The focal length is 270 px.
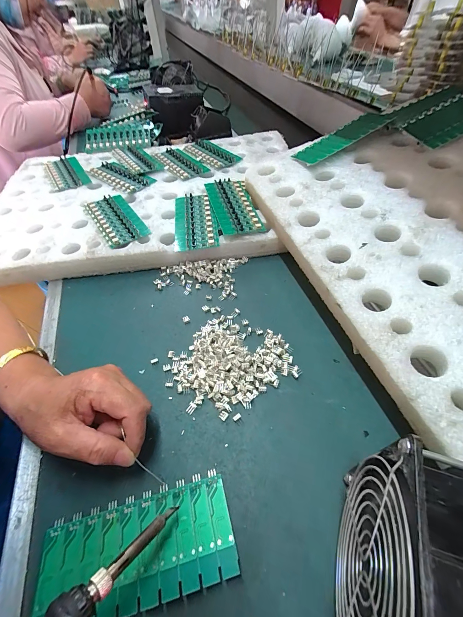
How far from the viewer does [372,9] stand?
1.343 m

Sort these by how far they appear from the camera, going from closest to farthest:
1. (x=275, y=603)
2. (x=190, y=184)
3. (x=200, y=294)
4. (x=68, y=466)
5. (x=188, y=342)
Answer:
1. (x=275, y=603)
2. (x=68, y=466)
3. (x=188, y=342)
4. (x=200, y=294)
5. (x=190, y=184)

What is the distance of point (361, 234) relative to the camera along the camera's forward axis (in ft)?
1.024

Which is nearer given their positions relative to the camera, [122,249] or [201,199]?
[122,249]

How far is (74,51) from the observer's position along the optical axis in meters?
1.389

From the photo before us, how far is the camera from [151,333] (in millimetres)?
335

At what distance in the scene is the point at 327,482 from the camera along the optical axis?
228 mm

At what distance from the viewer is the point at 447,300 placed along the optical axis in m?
0.246

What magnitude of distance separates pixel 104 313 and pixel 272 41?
5.102ft

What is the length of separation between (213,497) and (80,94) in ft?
3.372

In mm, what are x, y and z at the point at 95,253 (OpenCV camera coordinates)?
(-191, -77, 381)

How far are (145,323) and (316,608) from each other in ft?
0.971

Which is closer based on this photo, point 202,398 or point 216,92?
point 202,398

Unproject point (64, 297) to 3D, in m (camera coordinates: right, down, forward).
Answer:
(-0.235, -0.016, 0.382)

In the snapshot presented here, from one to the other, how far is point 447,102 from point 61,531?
66.9 centimetres

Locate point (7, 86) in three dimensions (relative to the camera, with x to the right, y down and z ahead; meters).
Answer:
(-0.515, -0.509, 0.624)

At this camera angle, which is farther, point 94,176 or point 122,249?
point 94,176

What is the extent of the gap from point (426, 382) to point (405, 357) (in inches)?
0.93

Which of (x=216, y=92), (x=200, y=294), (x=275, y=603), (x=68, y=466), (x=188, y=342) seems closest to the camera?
(x=275, y=603)

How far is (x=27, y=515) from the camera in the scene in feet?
0.731

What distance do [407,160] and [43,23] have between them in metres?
1.873

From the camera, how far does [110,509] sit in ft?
0.721

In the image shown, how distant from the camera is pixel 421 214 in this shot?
30.6 centimetres
